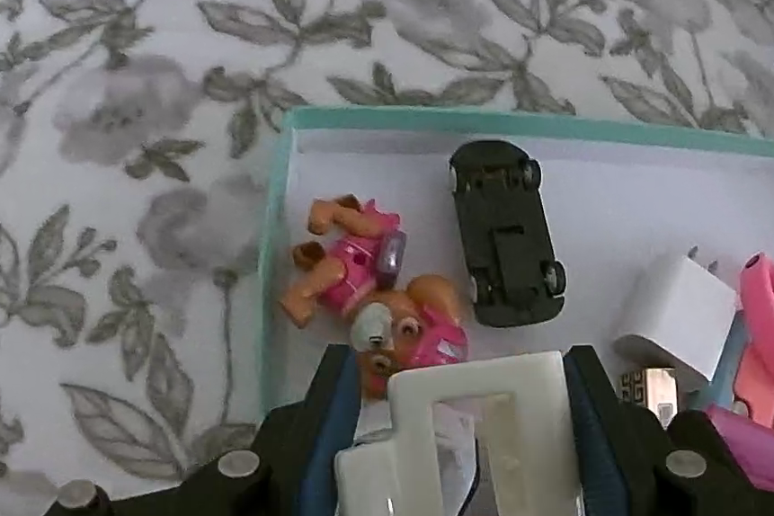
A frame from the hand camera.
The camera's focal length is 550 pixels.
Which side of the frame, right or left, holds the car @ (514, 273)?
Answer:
right
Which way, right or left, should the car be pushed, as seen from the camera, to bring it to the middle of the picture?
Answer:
left
